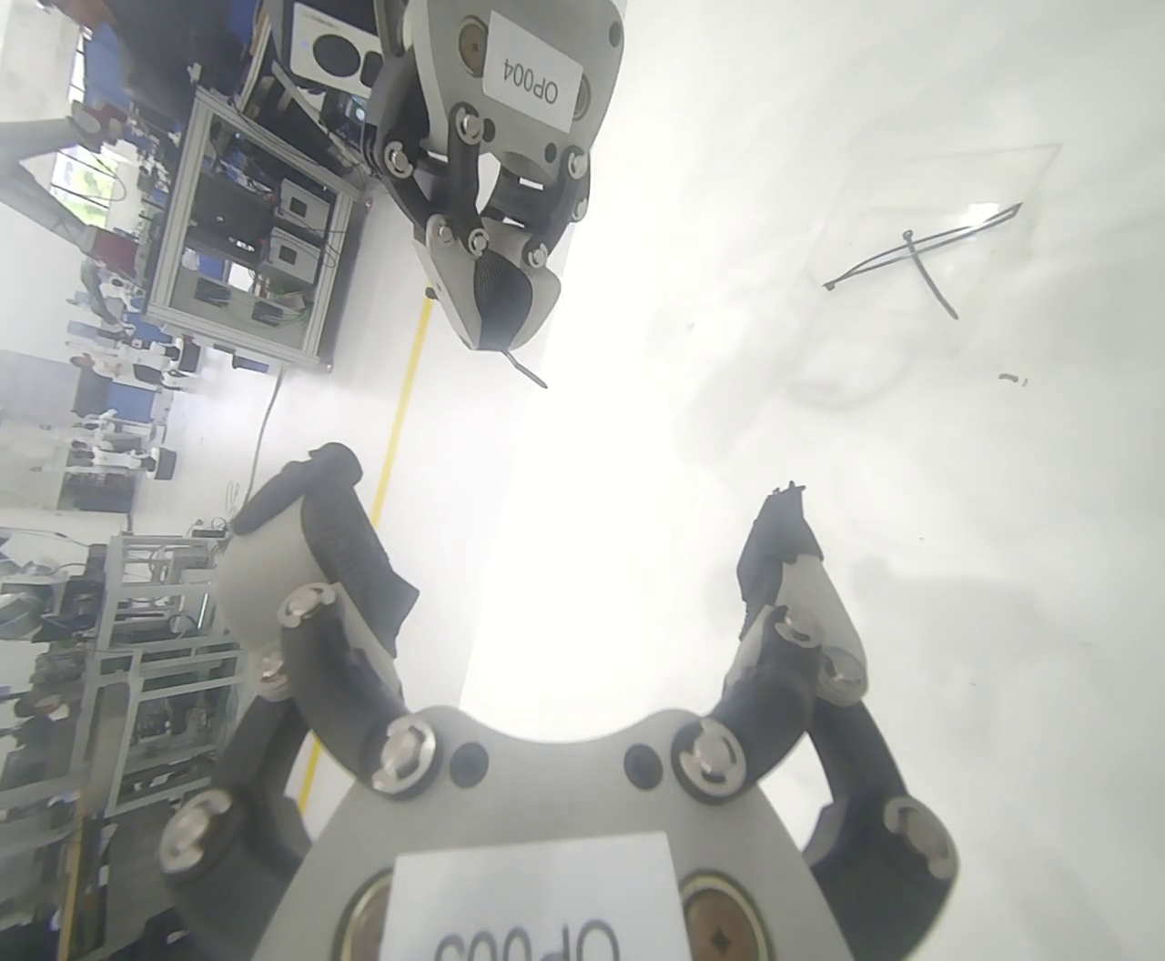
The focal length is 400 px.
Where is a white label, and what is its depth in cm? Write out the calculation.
Location: (531, 78)
Edges: (487, 52), (576, 95)
Size in the image = √((576 - 487)² + (95 - 52)²) = 99 px
True size ≈ 3.3 cm
Distance from the camera = focal length × true size / size in the image = 400 × 3.3 / 99 = 13.3 cm
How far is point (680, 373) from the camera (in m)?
0.367
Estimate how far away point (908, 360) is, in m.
0.261
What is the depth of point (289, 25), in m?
0.158
